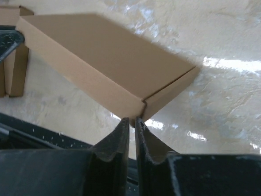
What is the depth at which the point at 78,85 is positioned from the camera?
0.183 m

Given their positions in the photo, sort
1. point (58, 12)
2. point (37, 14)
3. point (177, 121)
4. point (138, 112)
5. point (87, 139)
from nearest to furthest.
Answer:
point (138, 112)
point (177, 121)
point (87, 139)
point (58, 12)
point (37, 14)

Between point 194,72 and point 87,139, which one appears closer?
point 194,72

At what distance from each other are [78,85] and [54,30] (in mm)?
80

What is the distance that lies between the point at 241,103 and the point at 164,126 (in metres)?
0.108

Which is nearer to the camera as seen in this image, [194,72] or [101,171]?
[101,171]

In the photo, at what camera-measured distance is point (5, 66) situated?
404 mm

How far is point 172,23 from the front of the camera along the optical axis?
258 millimetres

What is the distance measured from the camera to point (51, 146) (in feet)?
1.267

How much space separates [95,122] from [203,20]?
0.243 metres

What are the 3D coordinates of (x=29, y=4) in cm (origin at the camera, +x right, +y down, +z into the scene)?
(-23.5, -21.7, 40.8)

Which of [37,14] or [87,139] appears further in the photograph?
[37,14]

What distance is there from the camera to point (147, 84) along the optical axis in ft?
0.537

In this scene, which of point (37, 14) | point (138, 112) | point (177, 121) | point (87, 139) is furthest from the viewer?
point (37, 14)

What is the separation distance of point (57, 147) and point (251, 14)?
411 millimetres

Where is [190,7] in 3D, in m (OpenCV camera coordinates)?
(0.085, -0.128, 0.245)

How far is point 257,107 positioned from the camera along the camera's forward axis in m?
0.211

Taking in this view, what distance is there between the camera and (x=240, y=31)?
0.218m

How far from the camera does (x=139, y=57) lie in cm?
21.1

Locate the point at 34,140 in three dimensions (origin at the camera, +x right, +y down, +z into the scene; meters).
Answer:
(-0.227, 0.101, 0.412)

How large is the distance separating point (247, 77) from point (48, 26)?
25.6 cm

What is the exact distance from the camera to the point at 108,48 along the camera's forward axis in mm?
206
